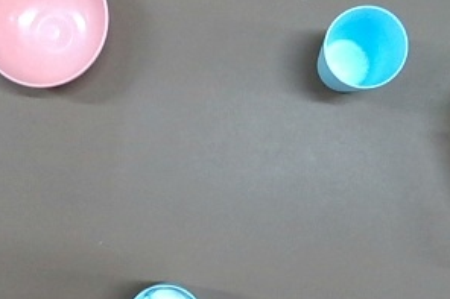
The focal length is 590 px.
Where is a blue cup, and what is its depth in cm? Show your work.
Location: (364, 52)
Opposite edges: (363, 6), (363, 88)
Size in pixels = 88 - 6 = 82 px
Physical size ≈ 8.3 cm
Depth = focal length · physical size / size in pixels = 590 · 8.3 / 82 = 59.7 cm
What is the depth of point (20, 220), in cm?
63.7
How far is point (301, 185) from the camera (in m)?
0.621
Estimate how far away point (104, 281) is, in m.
0.638
